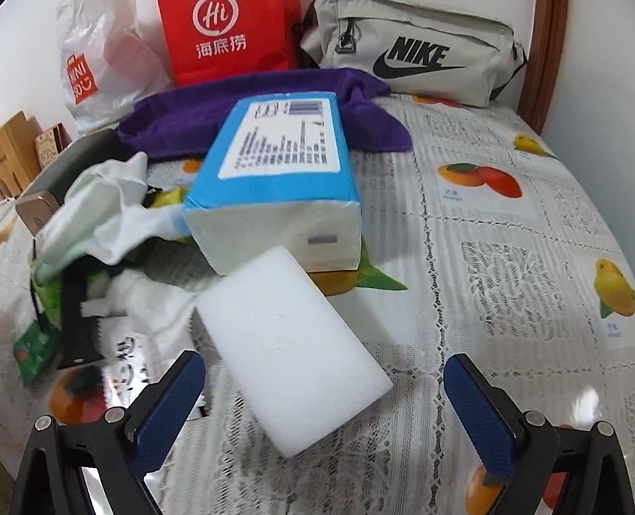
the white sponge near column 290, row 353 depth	11 centimeters
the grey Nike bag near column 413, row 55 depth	34 centimeters
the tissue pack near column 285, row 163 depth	15 centimeters
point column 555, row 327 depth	13 centimeters
